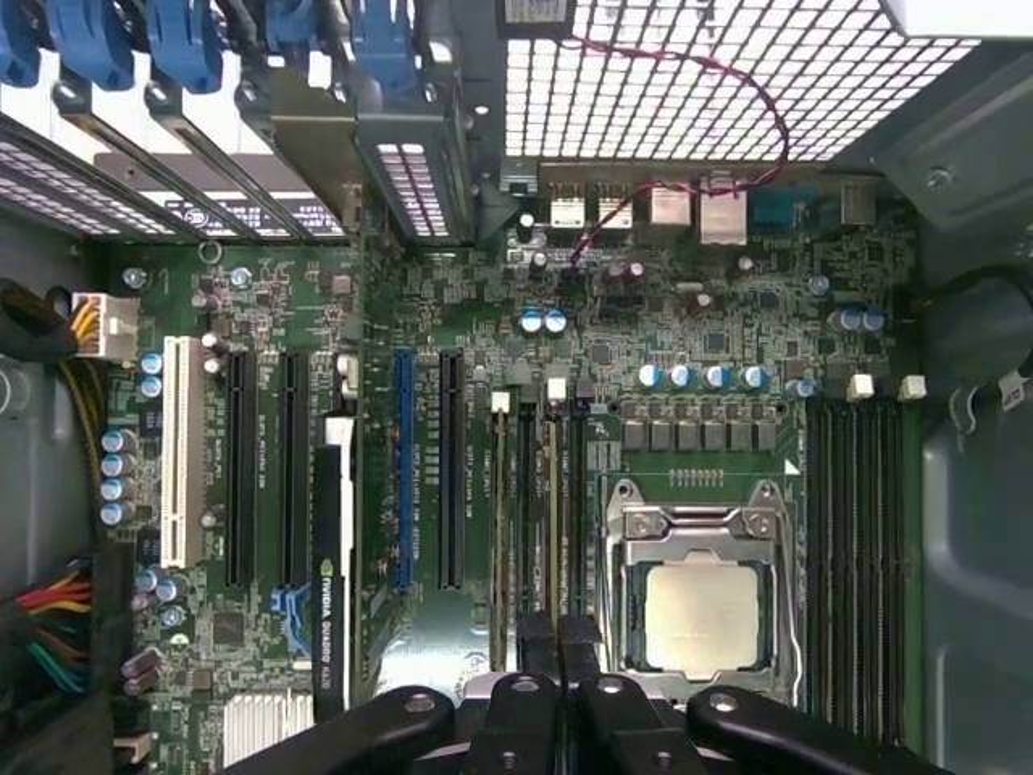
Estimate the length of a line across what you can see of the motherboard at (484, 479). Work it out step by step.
Actual span ≈ 31.1 cm
Opposite edges: (122, 498), (914, 458)
Span in pixels = √((914 - 122)² + (498 - 458)²) = 793 px
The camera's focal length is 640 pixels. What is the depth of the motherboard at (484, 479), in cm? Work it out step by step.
Distance from the camera = focal length × actual span / span in pixels = 640 × 31.1 / 793 = 25.1 cm
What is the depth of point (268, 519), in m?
0.25
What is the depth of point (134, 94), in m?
0.14
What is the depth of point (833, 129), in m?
0.19
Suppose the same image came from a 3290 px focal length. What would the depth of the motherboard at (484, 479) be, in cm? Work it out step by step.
Distance from the camera = focal length × actual span / span in pixels = 3290 × 31.1 / 793 = 129.0 cm
